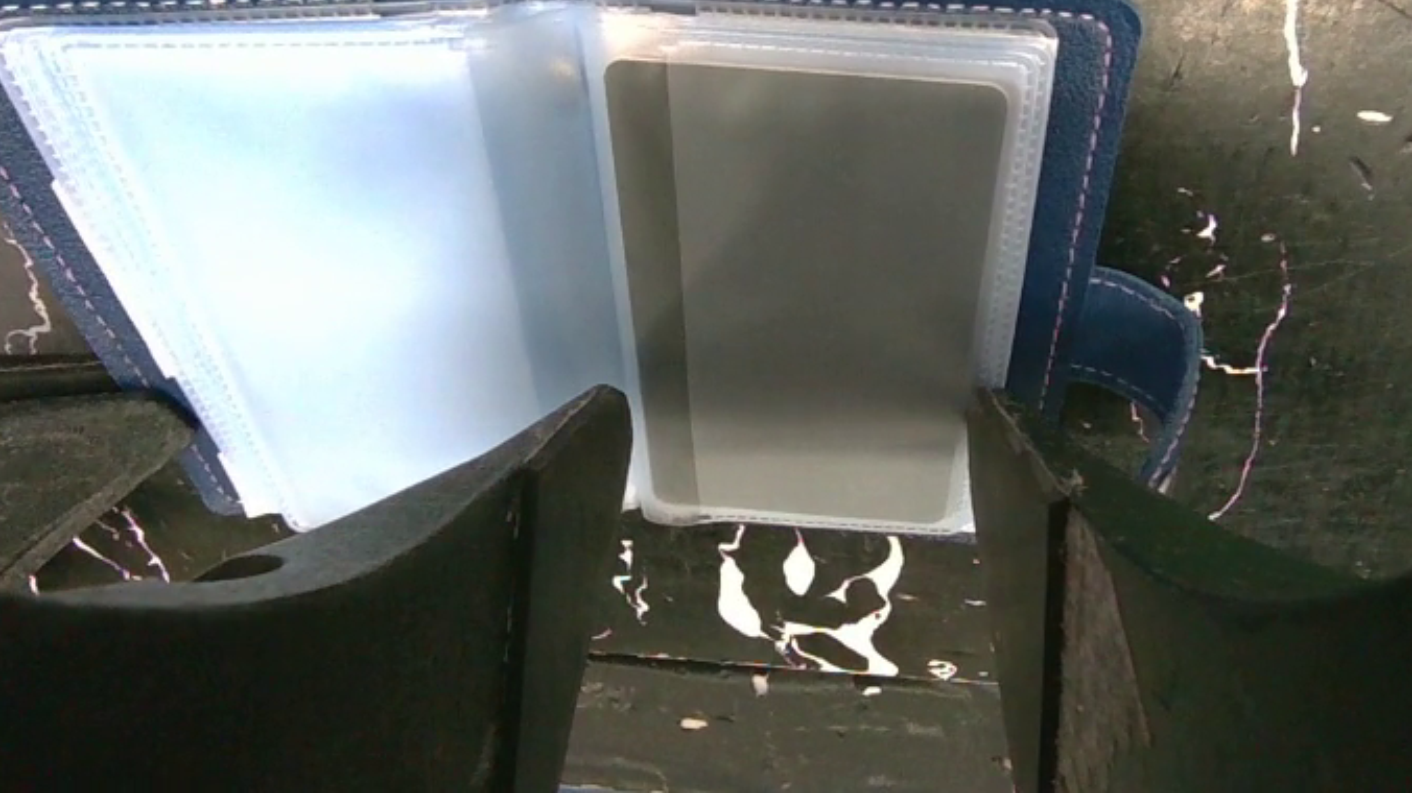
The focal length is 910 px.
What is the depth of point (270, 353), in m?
0.143
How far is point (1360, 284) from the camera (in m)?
0.135
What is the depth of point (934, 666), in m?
0.201
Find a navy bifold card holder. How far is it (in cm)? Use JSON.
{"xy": [410, 197], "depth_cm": 12.7}
